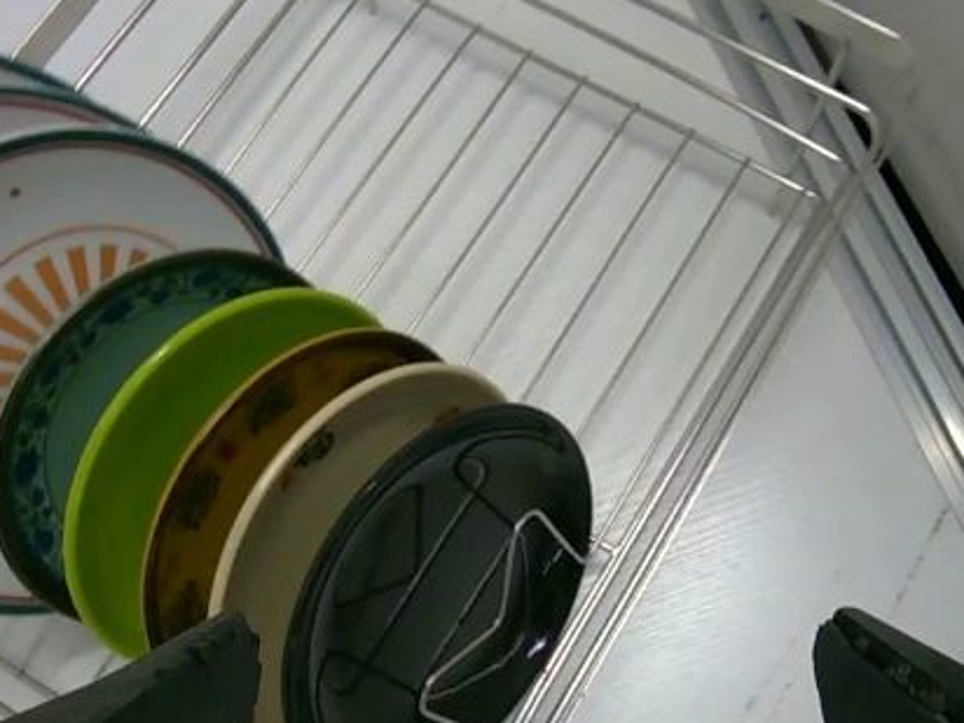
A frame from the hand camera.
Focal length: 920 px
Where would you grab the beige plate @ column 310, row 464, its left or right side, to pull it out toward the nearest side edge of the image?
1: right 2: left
2: left
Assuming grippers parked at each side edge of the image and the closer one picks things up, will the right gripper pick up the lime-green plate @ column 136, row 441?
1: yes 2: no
2: no
